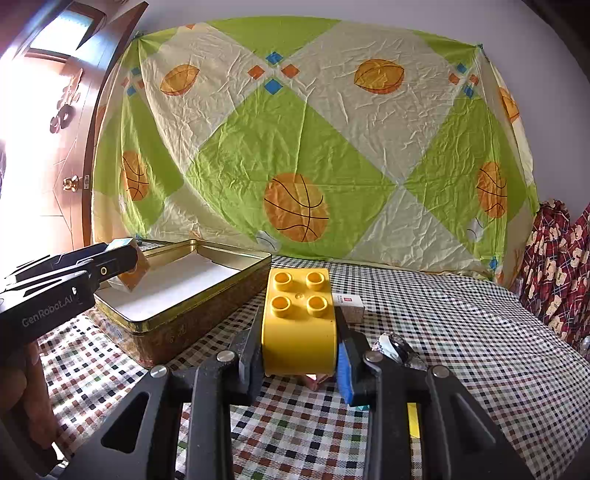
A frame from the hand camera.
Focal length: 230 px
- the surface at (200, 355) distance from viewpoint: 19 cm
- measured depth of the table at (460, 332): 26 cm
- Distance (the table at (460, 332), the yellow plastic brick at (299, 321)): 30 cm
- the yellow plastic brick at (299, 321) distance from viewpoint: 9 cm
- farther of the surface at (231, 132) and the surface at (292, 417): The surface at (231, 132)
- measured depth of the surface at (184, 388): 6 cm
